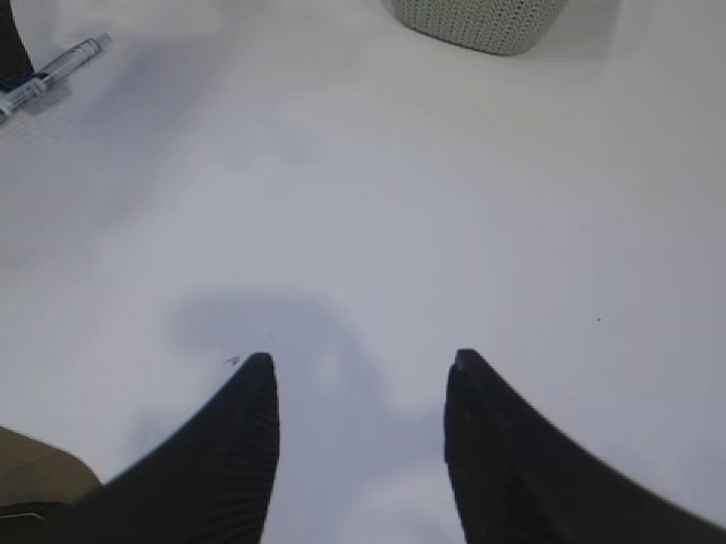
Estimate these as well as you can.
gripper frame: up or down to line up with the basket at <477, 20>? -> up
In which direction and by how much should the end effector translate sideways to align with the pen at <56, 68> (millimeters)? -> left by 209 mm
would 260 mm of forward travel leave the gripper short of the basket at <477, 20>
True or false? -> true
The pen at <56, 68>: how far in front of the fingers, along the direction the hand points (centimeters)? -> about 32.3 cm
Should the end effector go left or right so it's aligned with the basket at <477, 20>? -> right
